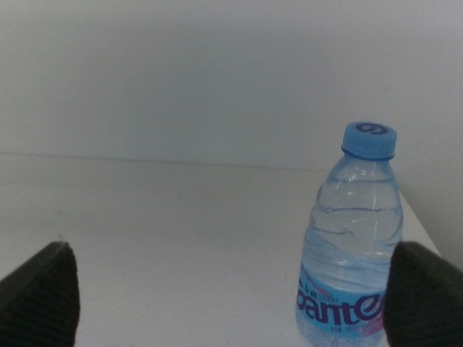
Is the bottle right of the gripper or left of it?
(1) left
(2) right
2
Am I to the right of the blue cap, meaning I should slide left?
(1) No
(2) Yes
1
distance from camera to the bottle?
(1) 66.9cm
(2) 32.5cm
2
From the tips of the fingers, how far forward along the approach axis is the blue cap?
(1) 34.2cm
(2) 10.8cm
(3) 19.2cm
3
